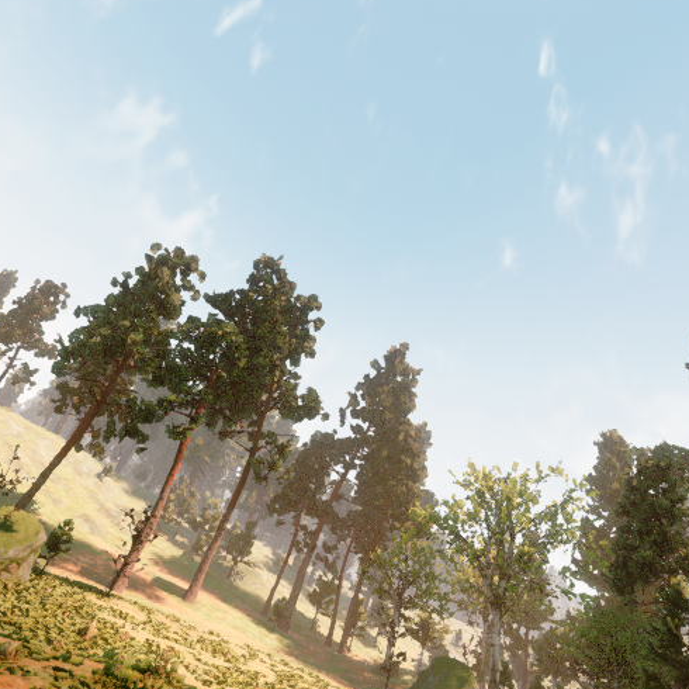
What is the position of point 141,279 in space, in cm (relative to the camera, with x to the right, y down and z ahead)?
(-1901, -599, 4130)

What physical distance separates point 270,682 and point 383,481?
35.3m

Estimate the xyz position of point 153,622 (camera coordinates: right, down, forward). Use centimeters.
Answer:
(-1225, 1778, 2709)

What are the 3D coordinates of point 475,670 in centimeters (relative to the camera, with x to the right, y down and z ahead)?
(1624, 4068, 5455)

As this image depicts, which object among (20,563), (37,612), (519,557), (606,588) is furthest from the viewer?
(606,588)

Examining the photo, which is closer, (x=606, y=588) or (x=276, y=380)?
(x=276, y=380)

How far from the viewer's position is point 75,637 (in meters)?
17.4

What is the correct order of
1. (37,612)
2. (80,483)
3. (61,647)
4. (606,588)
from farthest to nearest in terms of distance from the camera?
(80,483), (606,588), (37,612), (61,647)

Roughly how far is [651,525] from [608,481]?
35045mm

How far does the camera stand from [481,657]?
59.4 m

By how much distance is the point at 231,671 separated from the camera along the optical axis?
2243cm

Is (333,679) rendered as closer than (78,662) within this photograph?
No

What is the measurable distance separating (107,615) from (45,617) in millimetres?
6600

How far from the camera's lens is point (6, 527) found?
79.8ft

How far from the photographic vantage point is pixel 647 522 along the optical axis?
38.5 meters

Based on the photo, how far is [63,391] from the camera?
48.0 m

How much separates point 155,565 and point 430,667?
108ft

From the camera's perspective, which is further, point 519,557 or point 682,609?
point 519,557

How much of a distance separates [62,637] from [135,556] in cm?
2070

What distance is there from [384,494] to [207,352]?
3090cm

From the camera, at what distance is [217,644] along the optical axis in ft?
90.8

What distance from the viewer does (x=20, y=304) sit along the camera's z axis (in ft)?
202

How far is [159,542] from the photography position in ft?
205
